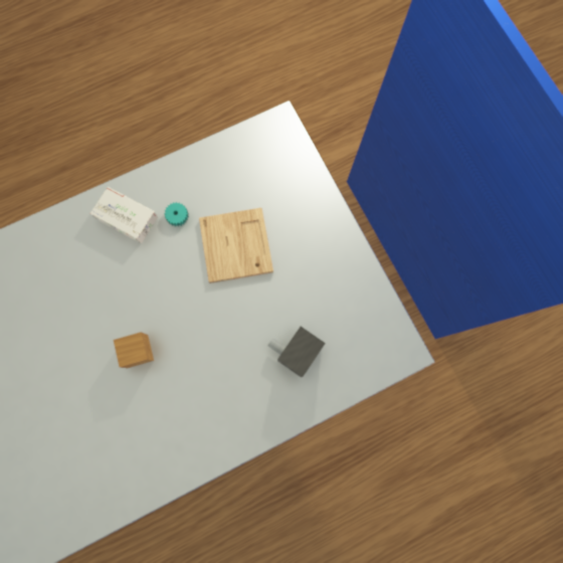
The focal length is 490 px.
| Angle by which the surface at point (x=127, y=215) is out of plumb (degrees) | 90 |
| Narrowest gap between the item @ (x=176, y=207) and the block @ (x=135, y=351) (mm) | 223 |
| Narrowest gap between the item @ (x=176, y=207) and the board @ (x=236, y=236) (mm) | 23 |
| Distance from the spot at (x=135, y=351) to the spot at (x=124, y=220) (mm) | 259 |
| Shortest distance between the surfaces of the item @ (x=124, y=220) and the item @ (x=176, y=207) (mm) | 16 |
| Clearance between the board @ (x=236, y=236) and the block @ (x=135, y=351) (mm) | 154 |
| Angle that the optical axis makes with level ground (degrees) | 78 |
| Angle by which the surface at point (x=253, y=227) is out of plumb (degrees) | 90 |
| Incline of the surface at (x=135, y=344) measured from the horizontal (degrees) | 0 |
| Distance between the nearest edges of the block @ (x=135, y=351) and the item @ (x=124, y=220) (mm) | 184 |
